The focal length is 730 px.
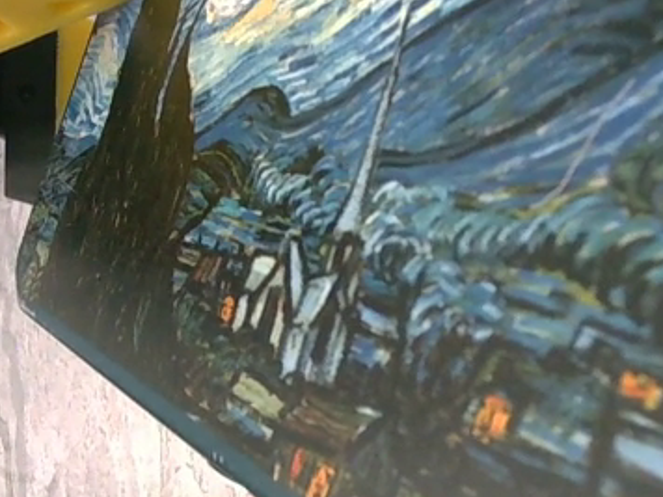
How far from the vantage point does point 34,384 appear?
1.112 feet

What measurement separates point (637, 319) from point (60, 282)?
0.098 m

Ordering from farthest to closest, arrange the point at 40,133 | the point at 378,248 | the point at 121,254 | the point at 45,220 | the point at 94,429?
1. the point at 94,429
2. the point at 40,133
3. the point at 45,220
4. the point at 121,254
5. the point at 378,248

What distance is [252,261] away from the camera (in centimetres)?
7.4

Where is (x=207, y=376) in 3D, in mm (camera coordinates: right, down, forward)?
(-13, 13, 74)

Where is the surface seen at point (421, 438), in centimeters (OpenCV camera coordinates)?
(0.6, 1.3, 5.0)

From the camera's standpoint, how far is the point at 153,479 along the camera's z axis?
0.229 meters

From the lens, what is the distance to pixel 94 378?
0.946ft

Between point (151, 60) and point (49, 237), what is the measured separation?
37 millimetres

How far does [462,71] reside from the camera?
0.057 m

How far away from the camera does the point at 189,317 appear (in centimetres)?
8.1

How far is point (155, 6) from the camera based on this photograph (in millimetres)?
118

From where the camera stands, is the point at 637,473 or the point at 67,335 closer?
the point at 637,473

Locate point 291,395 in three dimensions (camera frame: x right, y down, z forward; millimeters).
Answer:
(-3, 13, 63)

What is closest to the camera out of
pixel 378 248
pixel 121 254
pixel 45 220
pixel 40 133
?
pixel 378 248

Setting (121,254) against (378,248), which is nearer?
(378,248)

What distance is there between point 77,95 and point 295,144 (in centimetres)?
7.7

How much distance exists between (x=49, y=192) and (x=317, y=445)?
9.4 centimetres

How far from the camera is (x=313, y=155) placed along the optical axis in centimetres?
7.1

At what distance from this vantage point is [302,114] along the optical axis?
0.075 meters

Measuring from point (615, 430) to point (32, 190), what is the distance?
21.6 cm

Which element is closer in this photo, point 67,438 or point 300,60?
point 300,60
